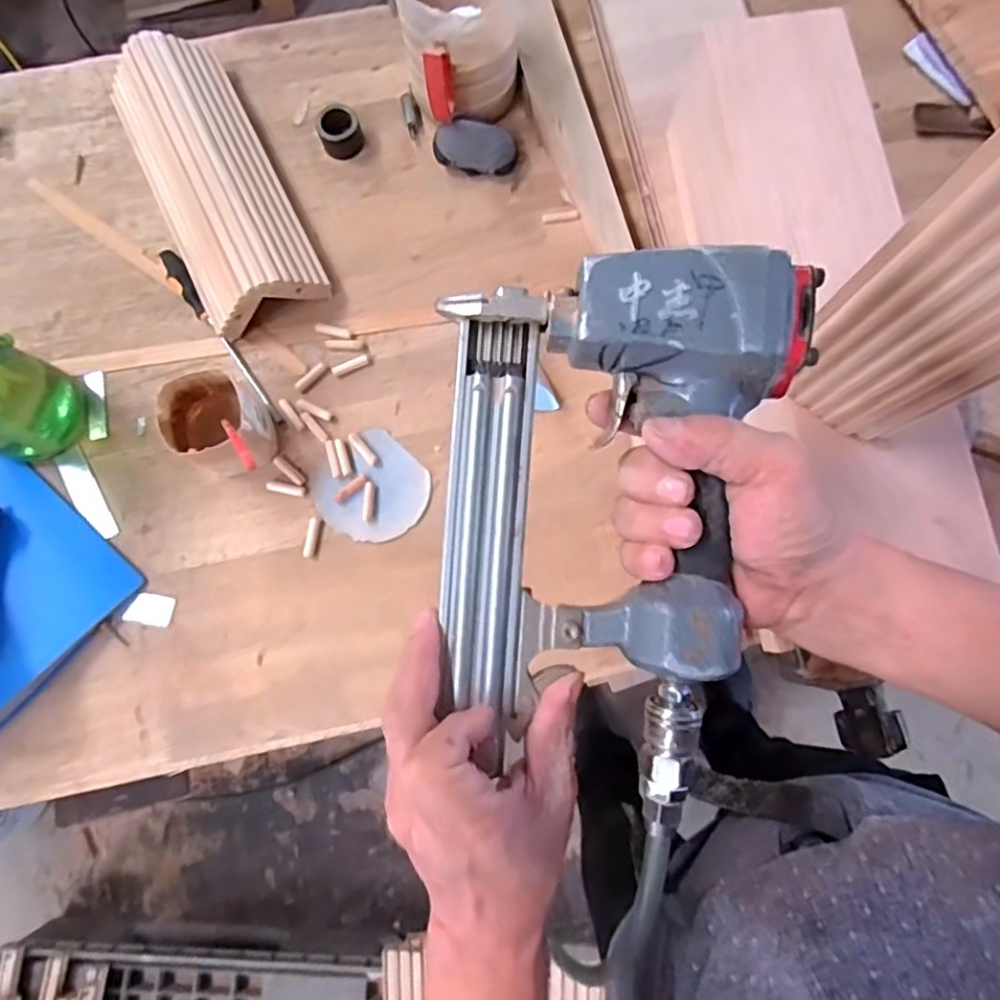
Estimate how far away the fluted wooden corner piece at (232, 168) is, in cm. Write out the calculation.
Edge pixels: (142, 31), (270, 298)
Physical span parallel to the image plane ≈ 31.9 cm
Span in pixels = √((270 - 142)² + (298 - 31)²) = 296 px
Focal length ≈ 620 px
Depth = focal length × physical span / span in pixels = 620 × 31.9 / 296 = 66.8 cm
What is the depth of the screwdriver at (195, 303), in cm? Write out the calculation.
Edge pixels: (164, 249), (274, 420)
Physical span parallel to the image plane ≈ 21.8 cm
Span in pixels = √((274 - 164)² + (420 - 249)²) = 203 px
Depth = focal length × physical span / span in pixels = 620 × 21.8 / 203 = 66.6 cm
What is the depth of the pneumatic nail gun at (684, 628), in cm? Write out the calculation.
Edge pixels: (665, 249), (665, 681)
Physical span parallel to the image plane ≈ 19.8 cm
Span in pixels = 681 - 249 = 432 px
Depth = focal length × physical span / span in pixels = 620 × 19.8 / 432 = 28.4 cm
